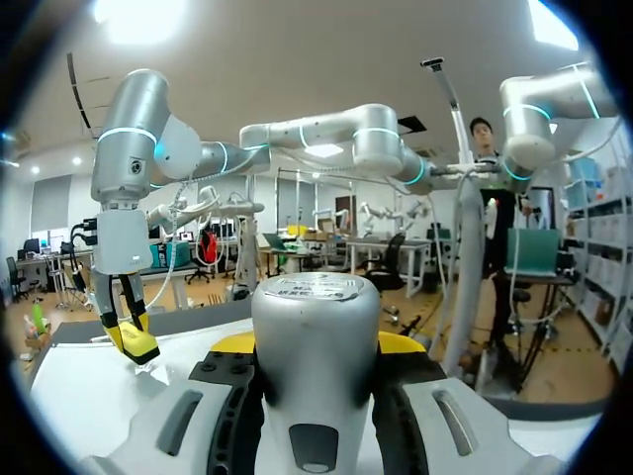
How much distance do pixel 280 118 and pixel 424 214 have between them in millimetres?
2864

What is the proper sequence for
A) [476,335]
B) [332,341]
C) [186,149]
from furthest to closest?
[476,335] → [186,149] → [332,341]

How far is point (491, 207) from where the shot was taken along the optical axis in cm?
63.2

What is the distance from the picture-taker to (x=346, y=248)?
15.259 ft

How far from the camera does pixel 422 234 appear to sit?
453.8 centimetres

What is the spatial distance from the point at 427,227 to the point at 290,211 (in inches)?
131.09

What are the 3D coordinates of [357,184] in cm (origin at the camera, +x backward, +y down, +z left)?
(-523.1, -157.0, -92.7)

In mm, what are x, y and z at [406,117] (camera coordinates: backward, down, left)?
(-2477, -1877, -1250)

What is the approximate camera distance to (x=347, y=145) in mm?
3768

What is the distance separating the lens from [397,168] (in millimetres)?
512

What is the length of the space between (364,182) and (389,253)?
130.25 inches

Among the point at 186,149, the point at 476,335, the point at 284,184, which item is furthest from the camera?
the point at 284,184

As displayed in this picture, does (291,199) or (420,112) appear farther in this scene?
(291,199)

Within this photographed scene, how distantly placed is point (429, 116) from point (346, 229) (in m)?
3.086

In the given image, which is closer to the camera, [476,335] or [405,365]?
[405,365]

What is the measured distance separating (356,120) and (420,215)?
332.9 centimetres

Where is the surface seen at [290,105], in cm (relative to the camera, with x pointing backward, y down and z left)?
(-234.8, -188.2, 42.4)

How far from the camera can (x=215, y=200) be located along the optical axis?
1.218 metres

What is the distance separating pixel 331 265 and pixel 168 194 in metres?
4.051

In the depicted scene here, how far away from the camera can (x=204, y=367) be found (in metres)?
0.064

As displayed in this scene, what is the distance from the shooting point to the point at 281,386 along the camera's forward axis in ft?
0.218

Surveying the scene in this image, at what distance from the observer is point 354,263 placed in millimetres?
3539

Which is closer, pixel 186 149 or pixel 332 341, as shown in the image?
pixel 332 341
